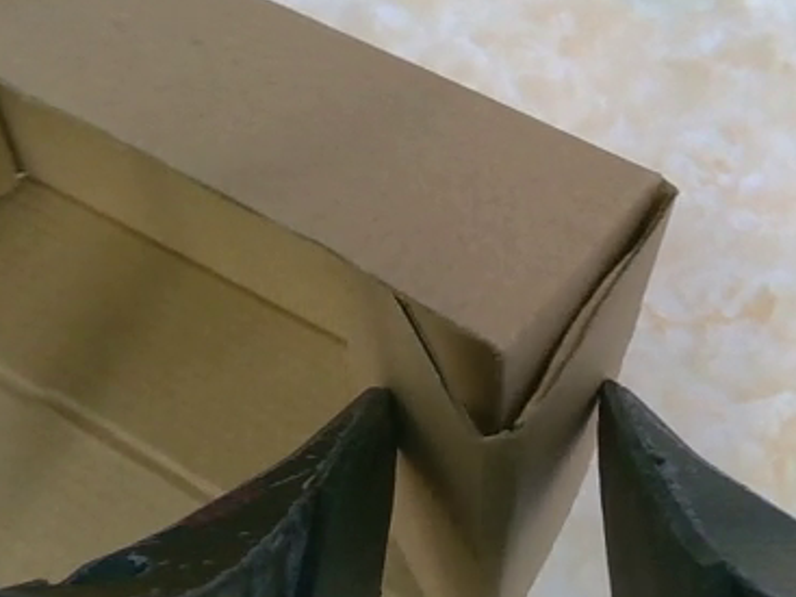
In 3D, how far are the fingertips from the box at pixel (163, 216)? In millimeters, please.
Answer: Approx. 115 millimetres.
